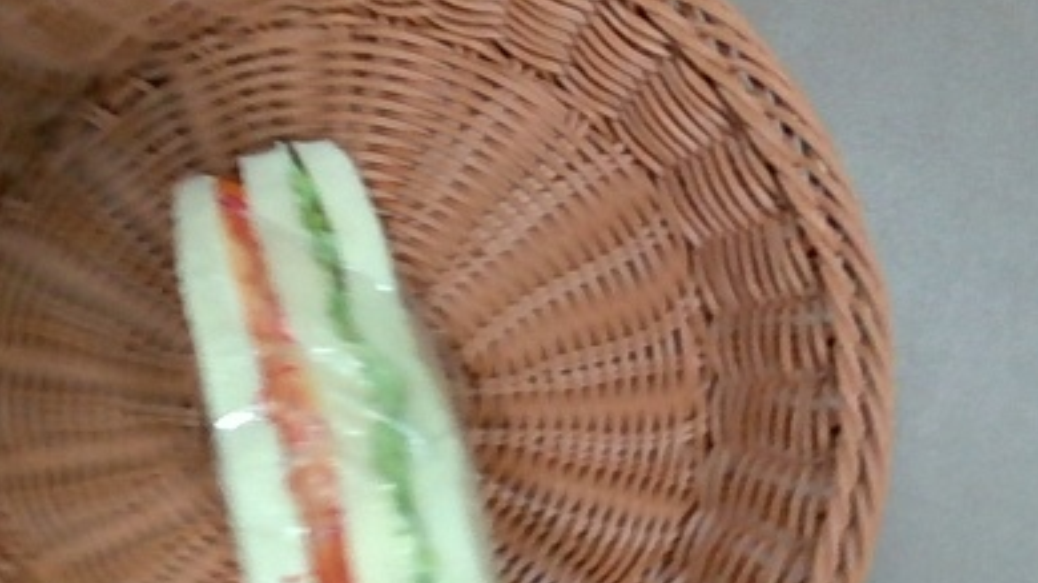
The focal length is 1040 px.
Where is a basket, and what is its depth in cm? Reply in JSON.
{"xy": [706, 262], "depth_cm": 28.9}
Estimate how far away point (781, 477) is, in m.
0.278
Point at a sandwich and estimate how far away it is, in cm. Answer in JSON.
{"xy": [339, 464], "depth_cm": 21.2}
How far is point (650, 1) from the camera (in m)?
0.239
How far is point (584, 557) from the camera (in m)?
0.305
